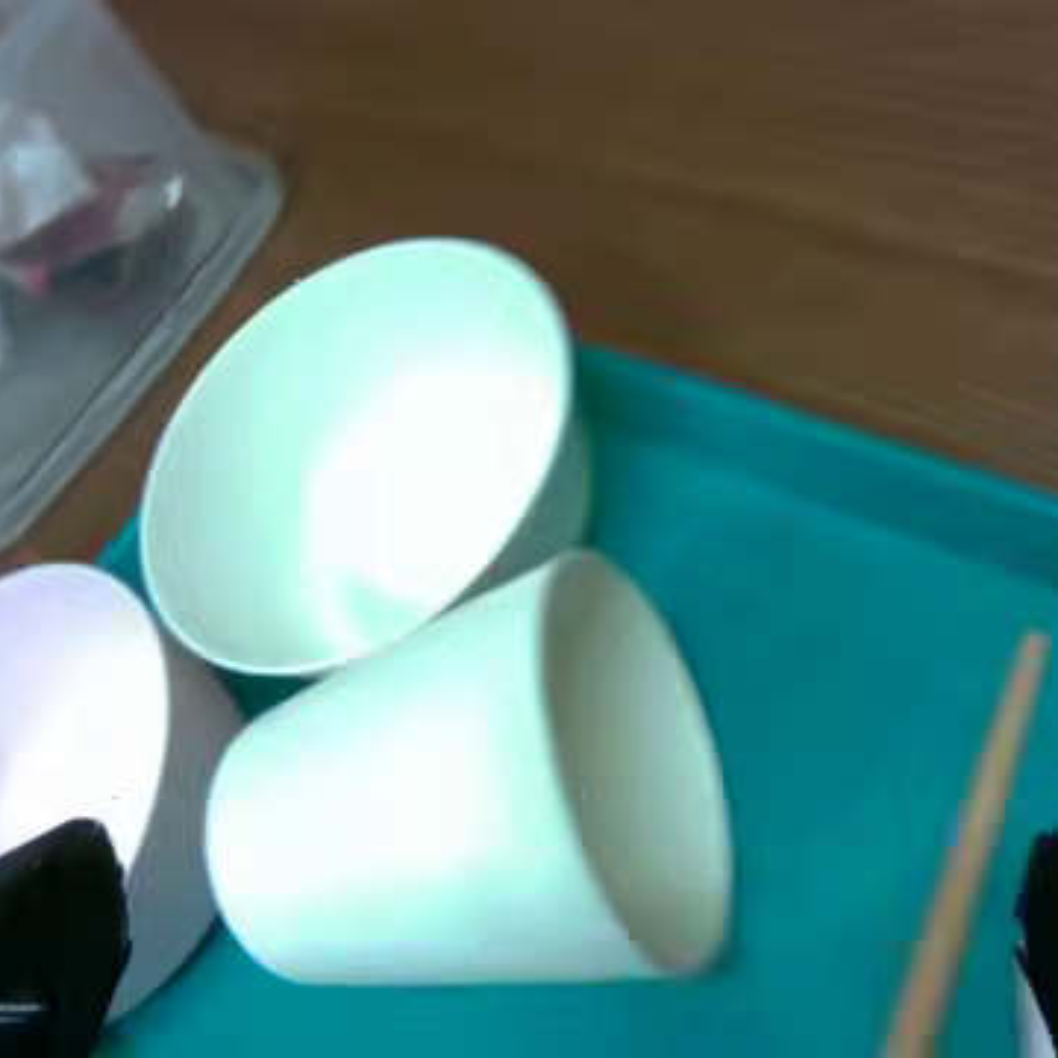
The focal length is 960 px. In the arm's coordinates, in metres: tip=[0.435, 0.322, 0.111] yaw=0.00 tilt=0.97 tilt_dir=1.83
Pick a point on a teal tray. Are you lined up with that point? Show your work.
Teal tray: at (853, 568)
Going straight down, the gripper lands at: (772, 954)
Error right in the picture ≈ 0.026 m
Error up in the picture ≈ 0.081 m
Picture right, in the arm's axes = (cos(yaw), sin(yaw)) = (cos(0.00), sin(0.00)) = (1.000, 0.000)
Picture up, in the arm's axes = (-sin(yaw), cos(yaw)) = (0.000, 1.000)
Move = error right × picture right + error up × picture up = 0.026 × (1.000, 0.000) + 0.081 × (0.000, 1.000) = (0.026, 0.081) m
Target = tip + move = (0.435, 0.322) + (0.026, 0.081) = (0.461, 0.403) m
Distance to move = √(0.026² + 0.081²) = 0.085 m
Lined up (within 0.02 m)? 0.085 ≥ 0.02, so no
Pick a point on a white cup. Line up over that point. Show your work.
White cup: at (368, 465)
Going straight down, the gripper lands at: (772, 954)
Error right in the picture ≈ -0.101 m
Error up in the picture ≈ 0.128 m
Picture right, in the arm's axes = (cos(yaw), sin(yaw)) = (cos(0.00), sin(0.00)) = (1.000, 0.000)
Picture up, in the arm's axes = (-sin(yaw), cos(yaw)) = (0.000, 1.000)
Move = error right × picture right + error up × picture up = -0.101 × (1.000, 0.000) + 0.128 × (0.000, 1.000) = (-0.101, 0.128) m
Target = tip + move = (0.435, 0.322) + (-0.101, 0.128) = (0.334, 0.450) m
Distance to move = √((-0.101)² + 0.128²) = 0.163 m
Lined up before moving (within 0.02 m)? 0.163 ≥ 0.02, so no
